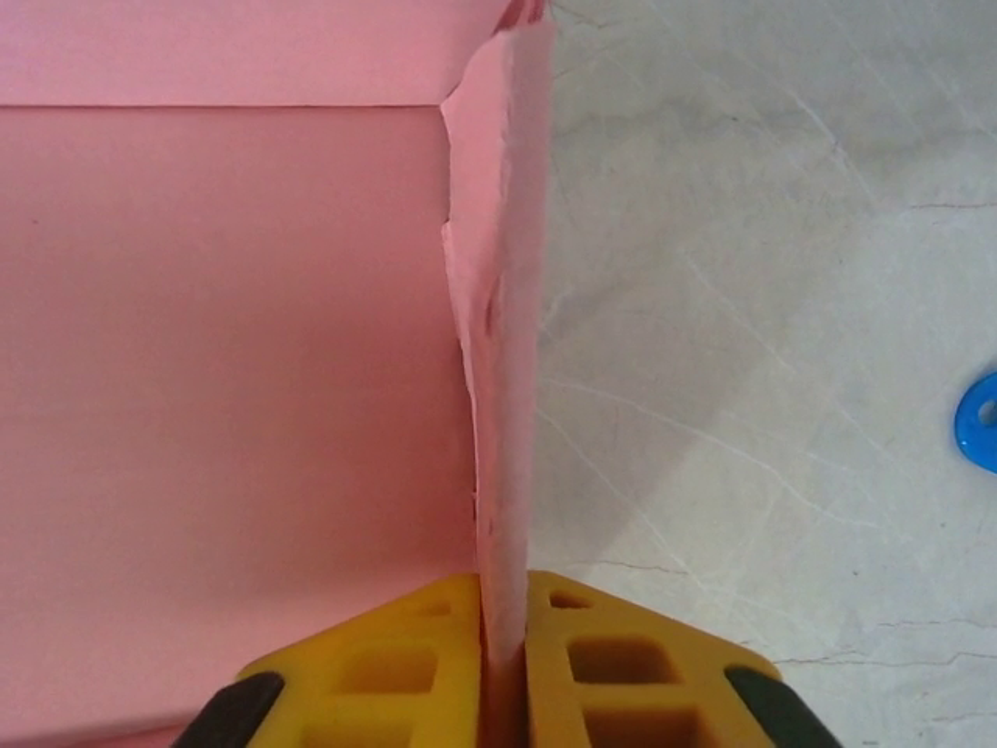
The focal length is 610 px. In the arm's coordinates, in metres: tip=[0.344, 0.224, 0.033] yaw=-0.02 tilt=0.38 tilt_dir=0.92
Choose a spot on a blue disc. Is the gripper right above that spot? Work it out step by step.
Blue disc: at (977, 409)
Where the gripper would land: (501, 606)
Gap right in the image ≈ 0.107 m
Gap up in the image ≈ 0.021 m
Image right, in the arm's axes = (cos(yaw), sin(yaw)) = (cos(-0.02), sin(-0.02)) = (1.000, -0.020)
Image up, in the arm's axes = (-sin(yaw), cos(yaw)) = (0.020, 1.000)
Move = gap right × image right + gap up × image up = 0.107 × (1.000, -0.020) + 0.021 × (0.020, 1.000) = (0.107, 0.019) m
Target = tip + move = (0.344, 0.224) + (0.107, 0.019) = (0.451, 0.243) m
Length of the move = √(0.107² + 0.019²) = 0.109 m
Lined up (within 0.02 m)? 0.109 ≥ 0.02, so no
